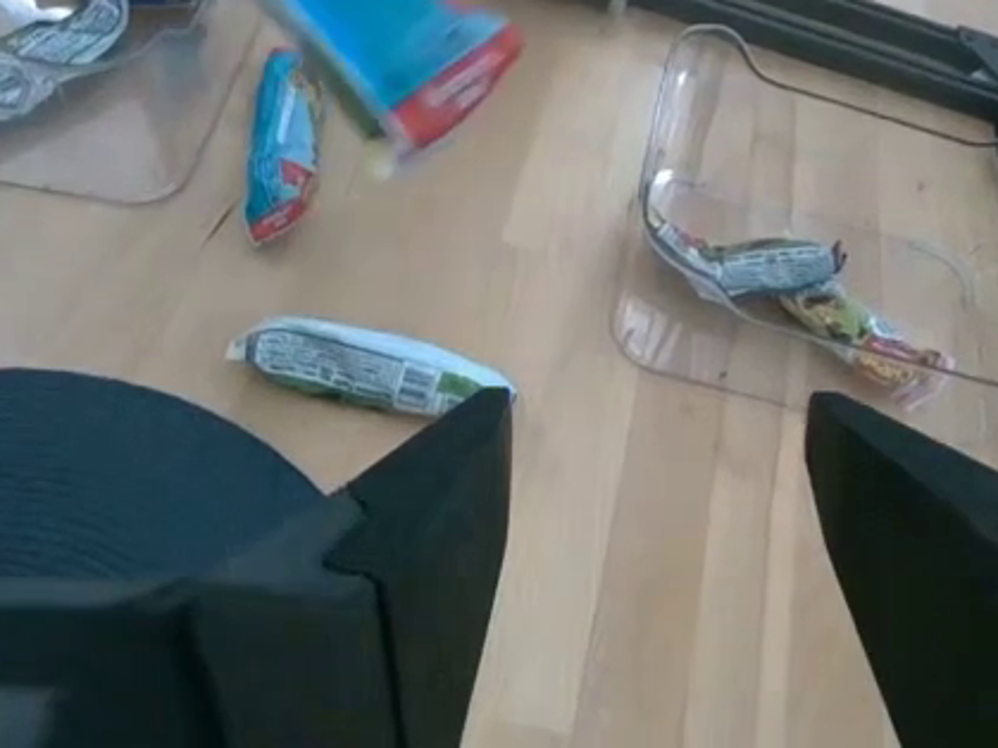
**Question:** pointing line of jaws within 4.7 cm of the held blue bar at pixel (356,27)
(Y/N)
**Answer:** N

**Question:** Please estimate how far the held blue bar at pixel (356,27) lies ahead of the gripper tips along its pointing axis.
**Answer:** 8 cm

